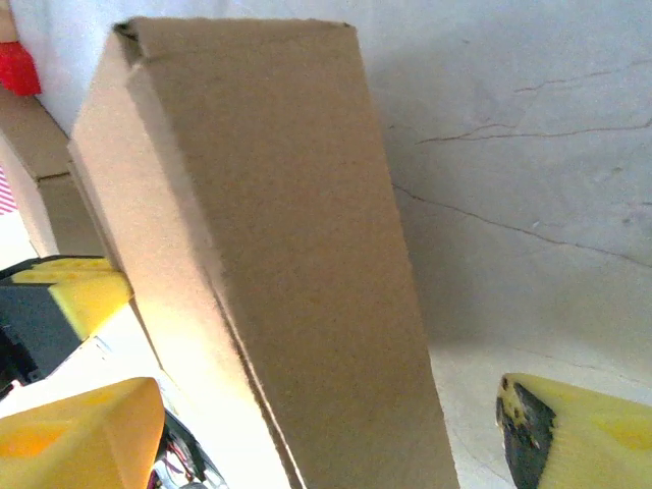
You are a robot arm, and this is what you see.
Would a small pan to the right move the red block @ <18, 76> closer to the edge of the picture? yes
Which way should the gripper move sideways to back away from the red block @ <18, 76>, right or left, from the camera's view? right
